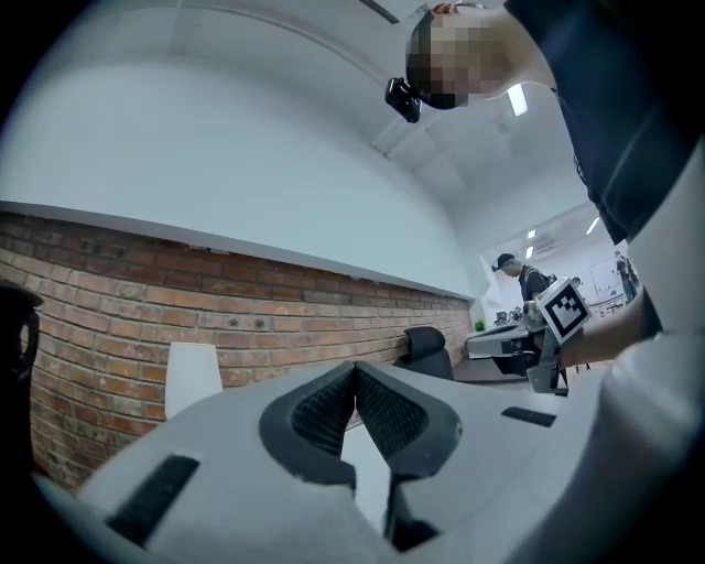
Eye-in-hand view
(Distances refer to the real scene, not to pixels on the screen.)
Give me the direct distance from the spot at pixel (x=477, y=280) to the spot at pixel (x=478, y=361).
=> I'd say 1278 millimetres.
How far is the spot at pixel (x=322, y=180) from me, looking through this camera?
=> About 685 millimetres from the camera.
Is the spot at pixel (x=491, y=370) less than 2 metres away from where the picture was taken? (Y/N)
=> Y
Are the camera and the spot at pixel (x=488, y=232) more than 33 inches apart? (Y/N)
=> Y
